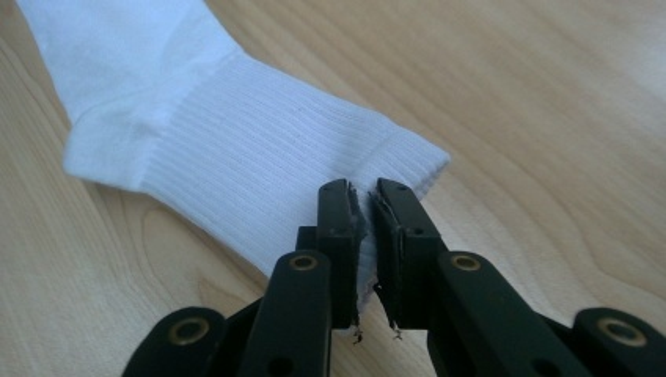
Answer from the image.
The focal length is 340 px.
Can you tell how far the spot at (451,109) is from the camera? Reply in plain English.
Looking through the camera, the spot at (451,109) is about 16.4 cm away.
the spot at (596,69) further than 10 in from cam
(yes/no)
no
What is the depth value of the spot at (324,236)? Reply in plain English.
The distance between the lens and the spot at (324,236) is 7.6 cm.
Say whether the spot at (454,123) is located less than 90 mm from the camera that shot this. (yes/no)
no
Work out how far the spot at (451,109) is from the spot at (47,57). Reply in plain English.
The distance separating the spot at (451,109) and the spot at (47,57) is roughly 19.9 cm.
